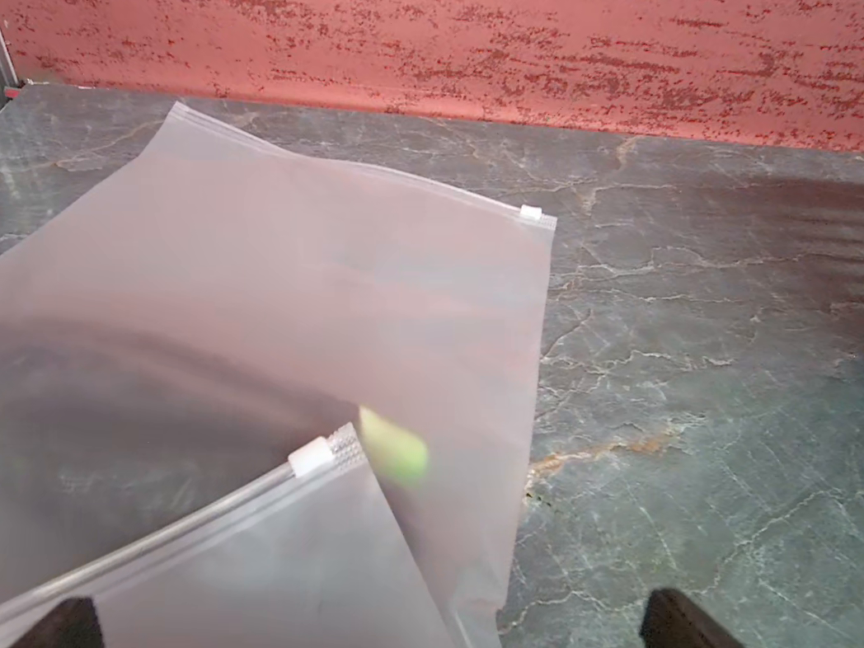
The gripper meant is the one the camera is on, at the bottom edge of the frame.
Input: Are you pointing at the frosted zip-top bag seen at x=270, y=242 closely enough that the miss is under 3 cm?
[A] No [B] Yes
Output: A
